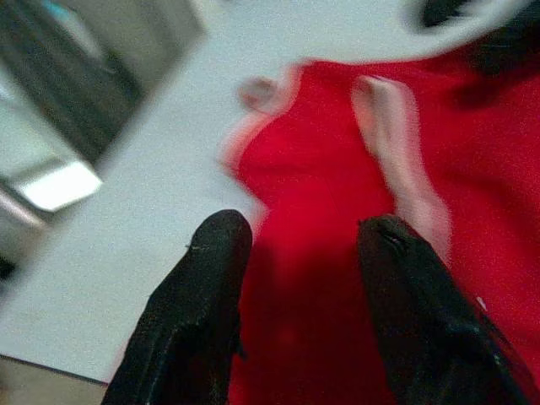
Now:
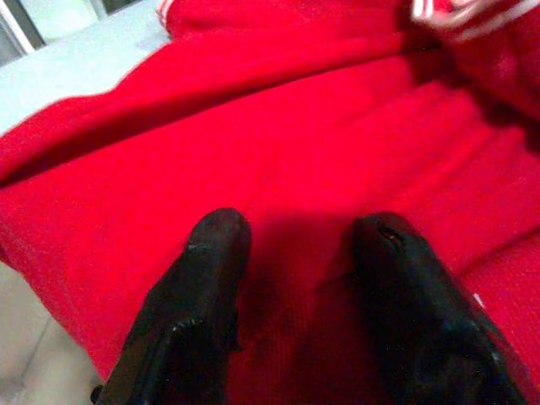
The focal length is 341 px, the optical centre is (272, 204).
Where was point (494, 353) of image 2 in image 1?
on the gripper
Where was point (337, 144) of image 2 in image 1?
hidden
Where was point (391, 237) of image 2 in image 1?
on the gripper
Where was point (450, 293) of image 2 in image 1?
on the gripper
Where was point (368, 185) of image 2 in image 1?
hidden
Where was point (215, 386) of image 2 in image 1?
on the gripper
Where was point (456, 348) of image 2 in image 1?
on the gripper
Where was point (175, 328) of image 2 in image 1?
on the gripper
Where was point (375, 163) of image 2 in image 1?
hidden
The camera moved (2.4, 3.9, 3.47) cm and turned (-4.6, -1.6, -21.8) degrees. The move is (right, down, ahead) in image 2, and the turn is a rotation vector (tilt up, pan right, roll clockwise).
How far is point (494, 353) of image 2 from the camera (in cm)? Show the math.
Match in image 1: it moves with the camera, so can't triangulate
Depth ≈ 5.5 cm
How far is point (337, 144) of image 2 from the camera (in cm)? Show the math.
Match in image 1: hidden, so can't triangulate
Depth ≈ 11.7 cm
